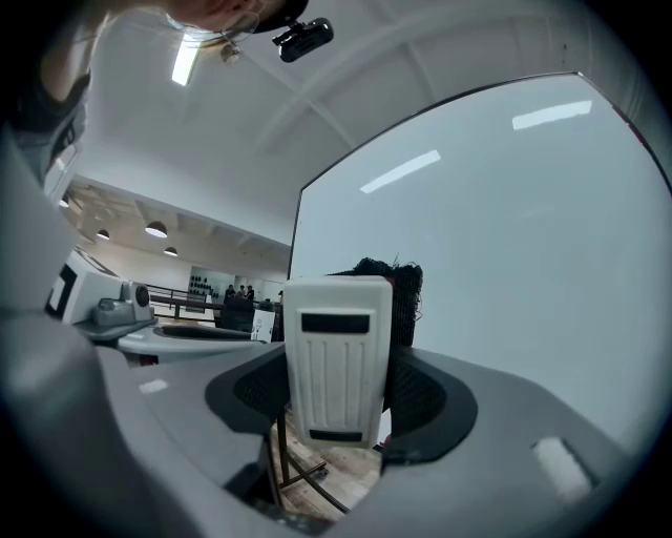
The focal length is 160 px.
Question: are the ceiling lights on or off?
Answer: The ceiling lights are on.

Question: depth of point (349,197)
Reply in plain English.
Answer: Point (349,197) appears at a camera distance of 1.7 feet.

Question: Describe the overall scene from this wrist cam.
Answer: A gripper with dark pads has a pale, ribbed rectangular block between its fingers, next to a large glossy white panel that looks like a whiteboard. Part of a person is visible at the top left, along with what looks like another grey and white device on the left. Behind that is a bright indoor space with hanging lamps, a railing and a few people far off.

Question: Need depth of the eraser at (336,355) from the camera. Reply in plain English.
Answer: In camera coordinates, the eraser at (336,355) has a depth of 0.2 feet.

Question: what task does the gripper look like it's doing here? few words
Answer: Probably wiping a whiteboard

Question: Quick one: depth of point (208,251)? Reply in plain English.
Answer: The estimated depth of point (208,251) from the camera is 16.1 feet.

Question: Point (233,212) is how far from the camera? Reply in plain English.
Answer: Point (233,212) has a depth from the camera of 10.2 feet.

